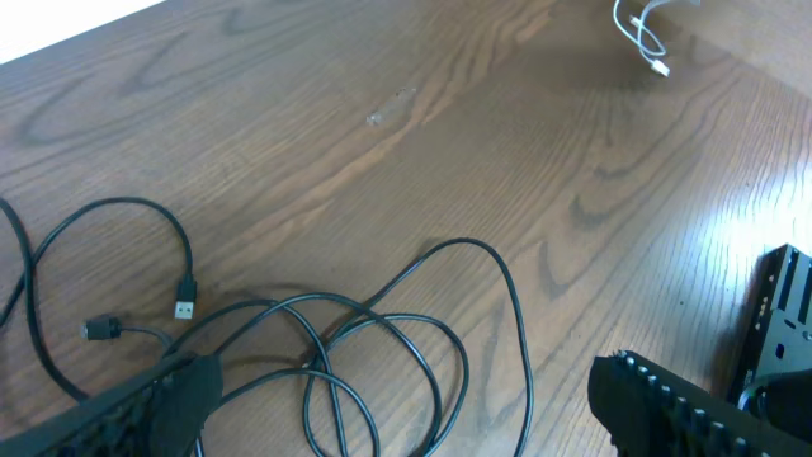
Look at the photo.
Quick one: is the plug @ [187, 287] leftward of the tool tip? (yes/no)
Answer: yes
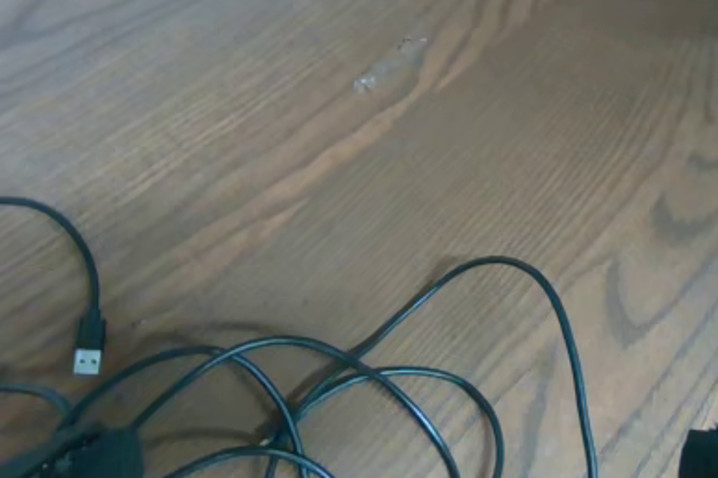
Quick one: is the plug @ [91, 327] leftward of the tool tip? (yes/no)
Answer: yes
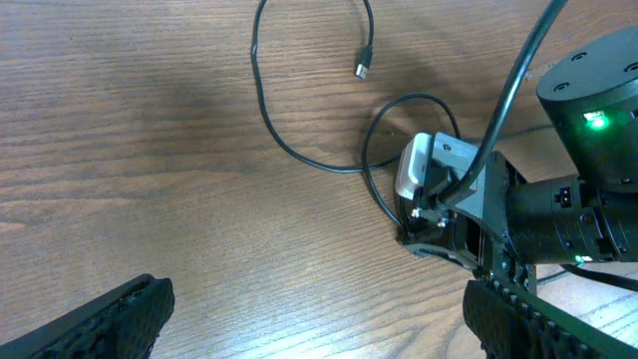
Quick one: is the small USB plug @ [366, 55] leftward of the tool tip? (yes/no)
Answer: no
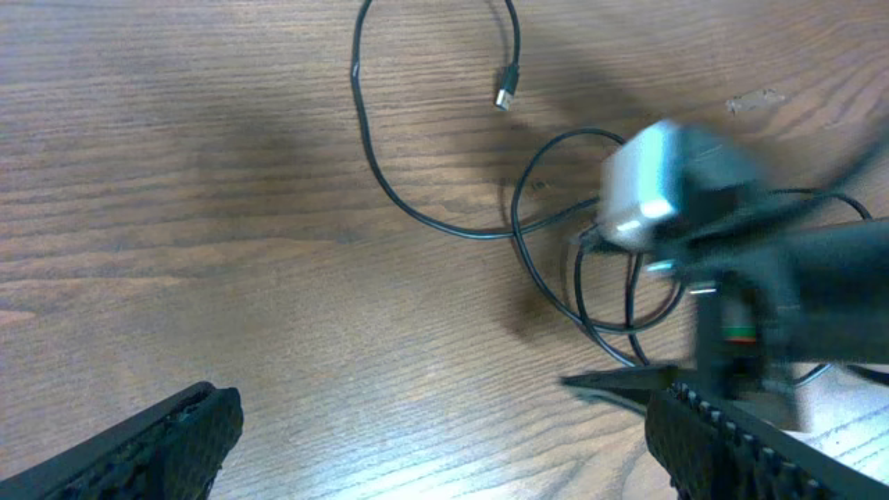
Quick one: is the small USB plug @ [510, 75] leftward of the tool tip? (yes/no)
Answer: no
